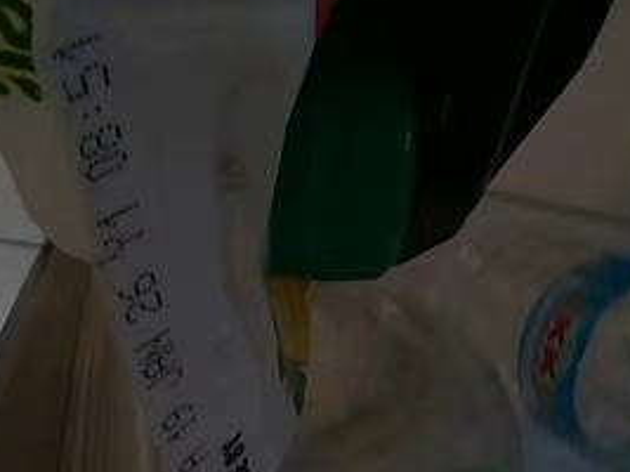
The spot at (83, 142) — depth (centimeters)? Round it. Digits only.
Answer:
6
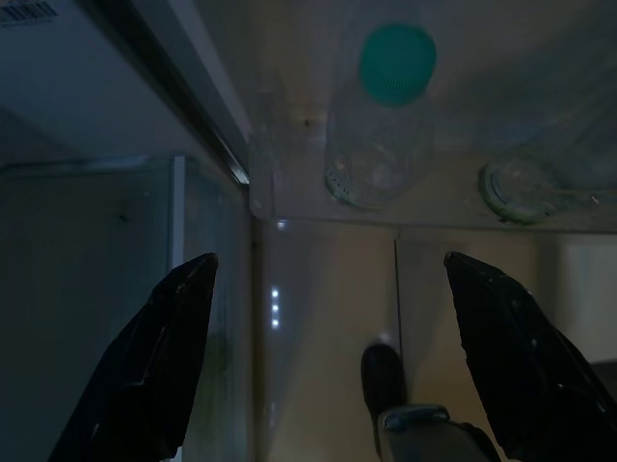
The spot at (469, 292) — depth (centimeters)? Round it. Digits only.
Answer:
10
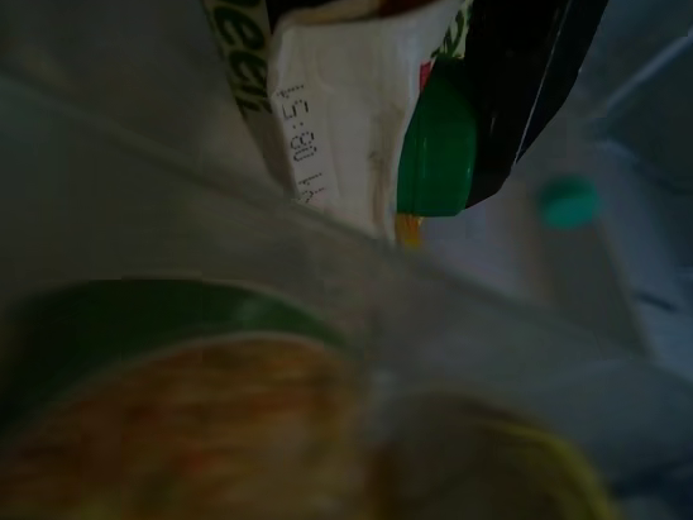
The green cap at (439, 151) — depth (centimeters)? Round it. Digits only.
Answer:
7
